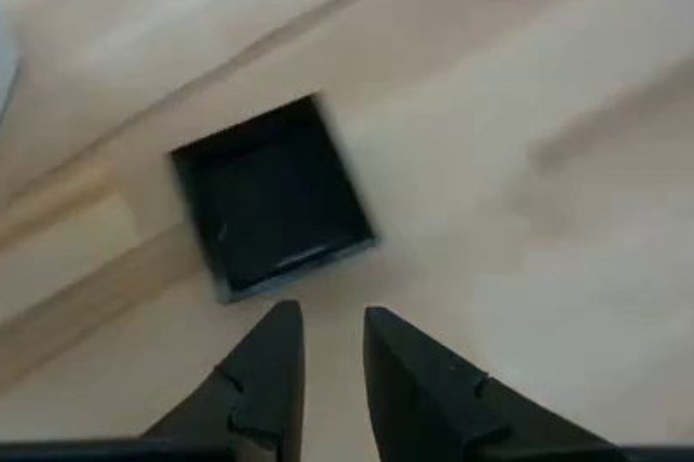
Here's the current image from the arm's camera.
From the wrist camera, does the small glossy dark square plate @ (x=273, y=198) show up left or right of the gripper? Use a full sentence.
=> The small glossy dark square plate @ (x=273, y=198) is positioned to the gripper's left.
What forward distance along the approach axis separates the fingertips from the small glossy dark square plate @ (x=273, y=198)? A rough figure will do. Use a full sentence.
=> The remaining forward travel before the fingers are even with the small glossy dark square plate @ (x=273, y=198) is 0.10 m.
